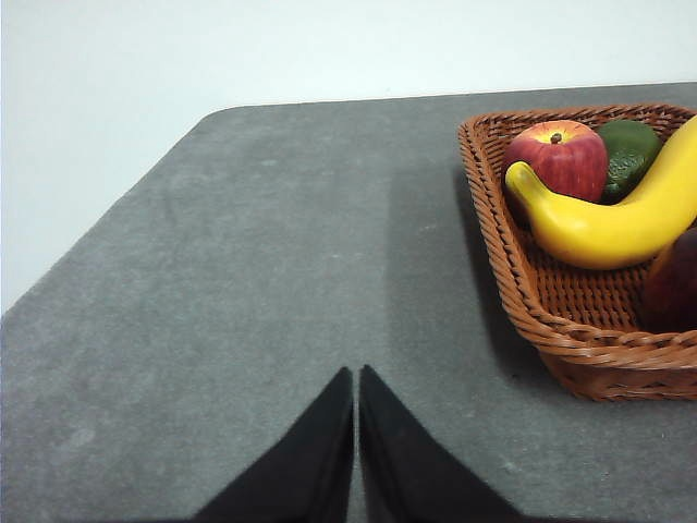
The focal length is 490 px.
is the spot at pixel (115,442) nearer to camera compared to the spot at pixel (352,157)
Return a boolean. True
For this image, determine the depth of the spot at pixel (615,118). 15.8 in
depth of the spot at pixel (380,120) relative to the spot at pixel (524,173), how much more 13.6 in
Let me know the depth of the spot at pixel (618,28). 25.5 in
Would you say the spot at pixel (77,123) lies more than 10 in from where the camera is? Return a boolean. True
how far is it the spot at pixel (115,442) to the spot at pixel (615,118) 16.5 in
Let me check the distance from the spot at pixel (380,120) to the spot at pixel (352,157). 4.9 in
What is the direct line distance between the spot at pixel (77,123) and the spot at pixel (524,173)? 27.8 in
